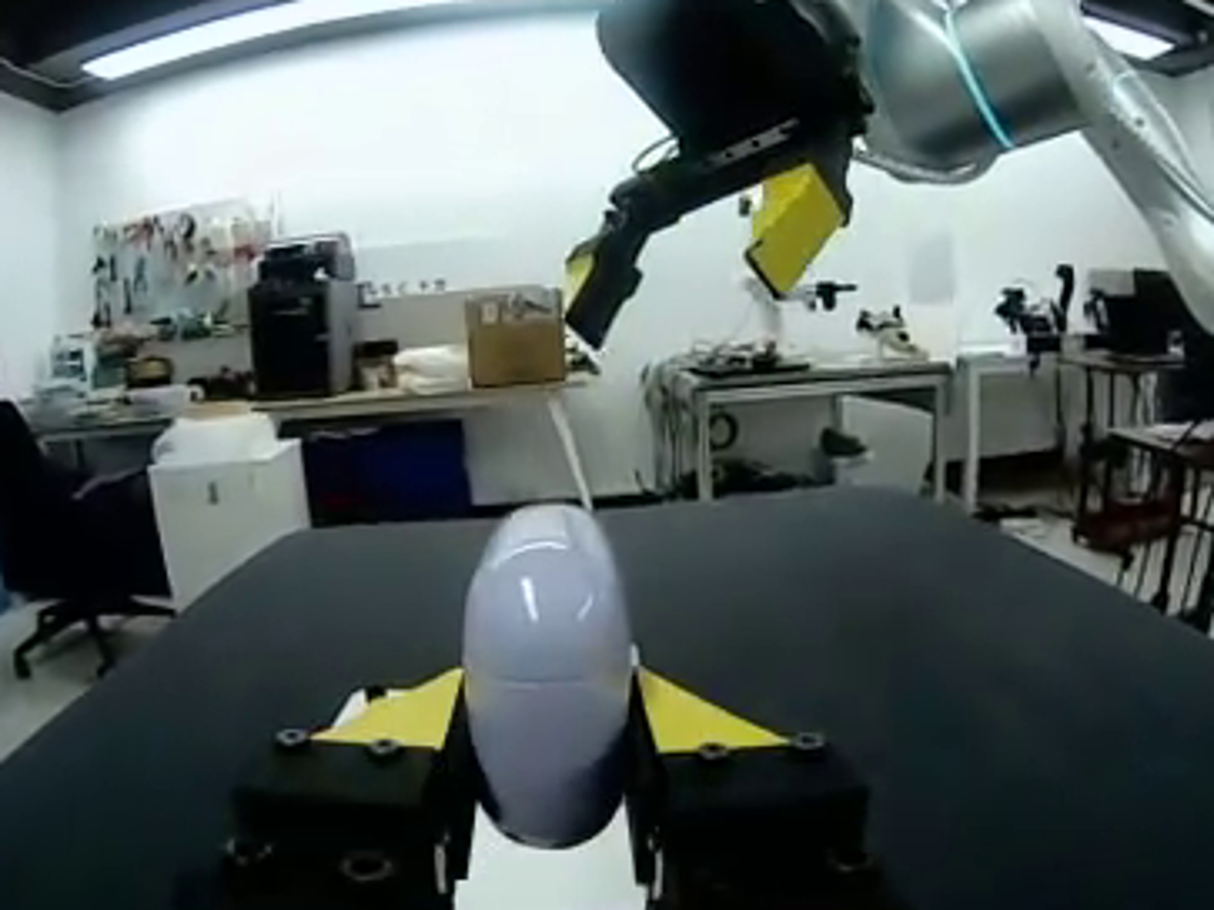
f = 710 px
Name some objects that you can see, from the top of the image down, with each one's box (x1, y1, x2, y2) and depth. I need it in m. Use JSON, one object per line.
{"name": "pegboard with tools", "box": [90, 201, 274, 338], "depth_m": 3.106}
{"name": "black coffee machine", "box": [247, 234, 358, 398], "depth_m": 2.632}
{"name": "cardboard box", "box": [465, 288, 565, 388], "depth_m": 2.531}
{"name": "white cabinet", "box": [150, 438, 311, 609], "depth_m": 2.064}

